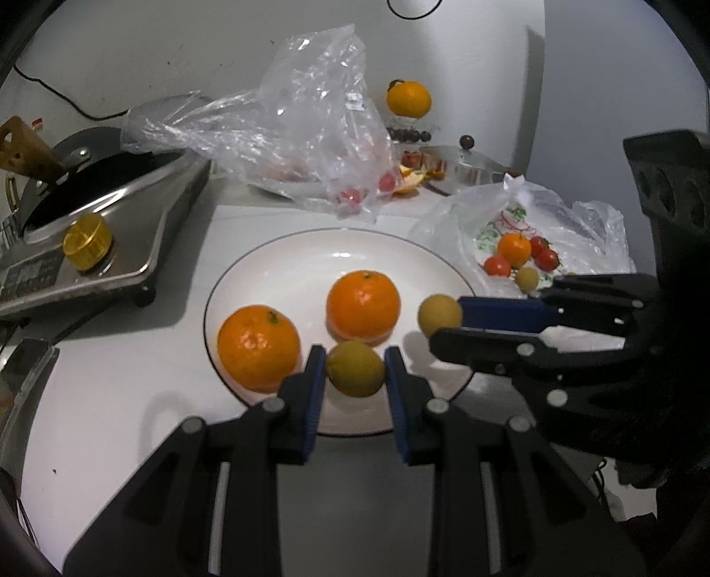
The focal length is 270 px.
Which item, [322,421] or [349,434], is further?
[322,421]

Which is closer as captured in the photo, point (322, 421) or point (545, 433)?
point (545, 433)

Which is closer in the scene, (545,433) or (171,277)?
(545,433)

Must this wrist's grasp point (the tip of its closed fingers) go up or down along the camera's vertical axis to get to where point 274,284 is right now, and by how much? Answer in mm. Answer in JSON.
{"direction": "up", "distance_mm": 37}

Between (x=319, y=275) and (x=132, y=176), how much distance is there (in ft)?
0.781

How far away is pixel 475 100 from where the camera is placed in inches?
24.15

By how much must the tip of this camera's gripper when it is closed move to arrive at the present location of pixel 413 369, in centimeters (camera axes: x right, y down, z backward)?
(3.7, 1.5, -2.3)

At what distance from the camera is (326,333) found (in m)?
0.174

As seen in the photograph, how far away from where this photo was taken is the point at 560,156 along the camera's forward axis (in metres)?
0.467

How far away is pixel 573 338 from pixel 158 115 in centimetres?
56.0

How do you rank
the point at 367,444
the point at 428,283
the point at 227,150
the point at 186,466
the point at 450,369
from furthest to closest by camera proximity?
the point at 227,150, the point at 428,283, the point at 450,369, the point at 367,444, the point at 186,466

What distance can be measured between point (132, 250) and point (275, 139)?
23.7 cm

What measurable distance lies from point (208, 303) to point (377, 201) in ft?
0.874

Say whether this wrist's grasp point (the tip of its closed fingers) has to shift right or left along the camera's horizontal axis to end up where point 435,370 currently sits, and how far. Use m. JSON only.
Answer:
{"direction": "right", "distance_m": 0.050}

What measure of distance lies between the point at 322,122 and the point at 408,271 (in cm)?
21.7

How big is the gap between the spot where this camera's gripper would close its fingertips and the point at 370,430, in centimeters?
3.9

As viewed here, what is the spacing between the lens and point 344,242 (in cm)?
23.2

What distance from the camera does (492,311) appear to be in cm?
13.2

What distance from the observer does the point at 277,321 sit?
0.129 m

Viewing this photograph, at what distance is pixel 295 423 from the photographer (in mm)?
74

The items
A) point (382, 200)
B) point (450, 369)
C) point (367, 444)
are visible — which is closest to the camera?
point (367, 444)

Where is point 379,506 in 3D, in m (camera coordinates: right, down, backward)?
(0.013, 0.103, -0.097)

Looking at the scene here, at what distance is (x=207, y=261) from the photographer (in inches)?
9.61

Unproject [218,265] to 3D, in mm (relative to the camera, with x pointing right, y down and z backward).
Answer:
(-130, -21, -240)

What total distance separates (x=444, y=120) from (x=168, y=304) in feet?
2.547

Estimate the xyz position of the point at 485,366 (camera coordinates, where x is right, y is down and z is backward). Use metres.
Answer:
(0.056, 0.033, -0.100)

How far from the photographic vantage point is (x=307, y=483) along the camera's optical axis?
10.5 cm
